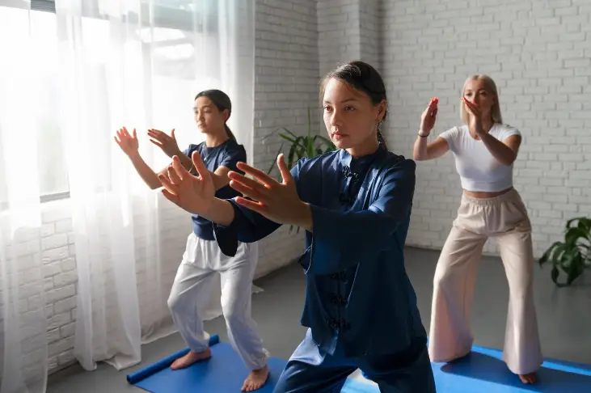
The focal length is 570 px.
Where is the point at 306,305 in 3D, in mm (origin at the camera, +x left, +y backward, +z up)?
(-34, -1853, -355)

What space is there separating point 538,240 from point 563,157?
0.84 metres

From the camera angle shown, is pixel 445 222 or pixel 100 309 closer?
pixel 100 309

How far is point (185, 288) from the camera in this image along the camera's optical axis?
10.6 feet

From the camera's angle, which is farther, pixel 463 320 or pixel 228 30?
pixel 228 30

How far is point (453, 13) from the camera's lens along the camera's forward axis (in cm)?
566

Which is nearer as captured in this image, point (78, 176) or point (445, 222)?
point (78, 176)

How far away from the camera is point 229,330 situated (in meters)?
3.10

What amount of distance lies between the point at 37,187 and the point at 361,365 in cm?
214

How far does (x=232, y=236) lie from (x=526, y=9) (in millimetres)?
4706

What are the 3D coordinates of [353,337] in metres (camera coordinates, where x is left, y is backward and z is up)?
(-0.18, -1.73, -0.43)

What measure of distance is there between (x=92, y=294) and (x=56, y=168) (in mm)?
790

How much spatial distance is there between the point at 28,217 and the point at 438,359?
245cm

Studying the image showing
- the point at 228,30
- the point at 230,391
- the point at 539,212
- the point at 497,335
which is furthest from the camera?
the point at 539,212

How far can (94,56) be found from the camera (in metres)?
3.37

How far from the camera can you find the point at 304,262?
1.63 m

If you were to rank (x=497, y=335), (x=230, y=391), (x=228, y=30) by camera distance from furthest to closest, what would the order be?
(x=228, y=30) → (x=497, y=335) → (x=230, y=391)

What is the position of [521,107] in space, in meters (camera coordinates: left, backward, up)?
(-2.15, -5.42, 0.84)

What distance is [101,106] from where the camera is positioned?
11.1 ft

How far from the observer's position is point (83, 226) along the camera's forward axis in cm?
333

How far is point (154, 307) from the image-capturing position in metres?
3.95

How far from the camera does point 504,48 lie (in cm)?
543

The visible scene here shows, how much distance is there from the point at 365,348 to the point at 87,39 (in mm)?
2577
